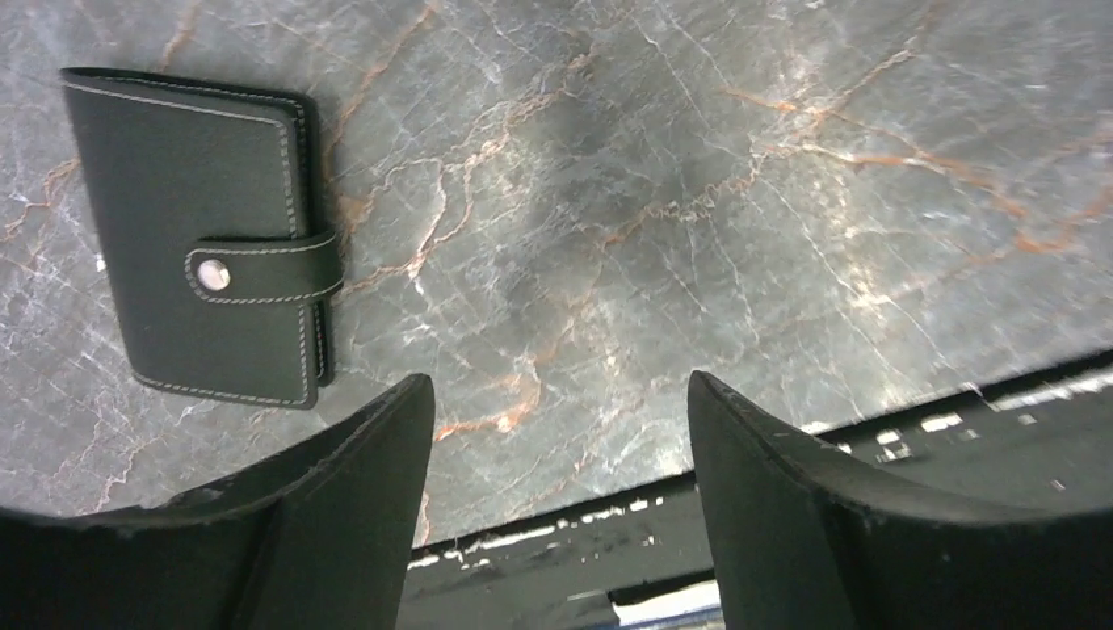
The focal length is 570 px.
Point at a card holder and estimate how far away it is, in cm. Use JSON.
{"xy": [204, 236], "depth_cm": 17.5}
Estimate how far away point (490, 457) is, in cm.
22.0
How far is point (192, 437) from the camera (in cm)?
23.8
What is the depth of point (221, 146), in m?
0.161
